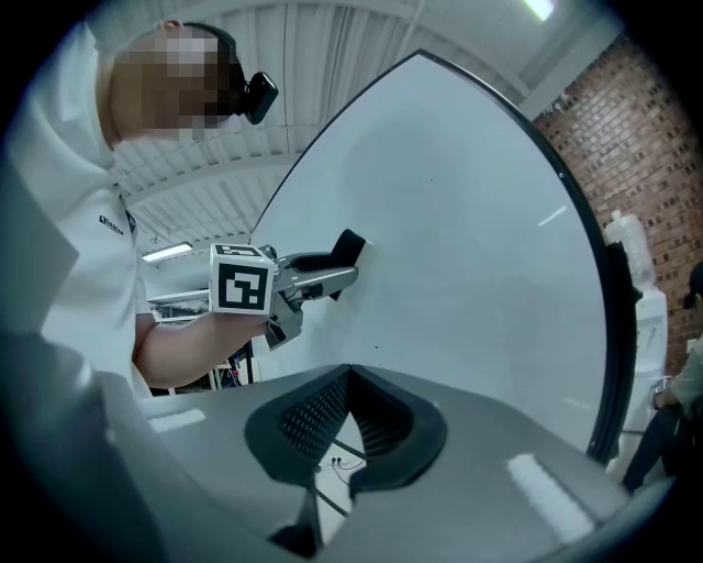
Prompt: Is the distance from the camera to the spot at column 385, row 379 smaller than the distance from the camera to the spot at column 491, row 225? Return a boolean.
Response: true

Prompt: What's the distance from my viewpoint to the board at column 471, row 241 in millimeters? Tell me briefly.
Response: Somewhere near 174 mm.

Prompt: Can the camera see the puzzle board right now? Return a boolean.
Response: false

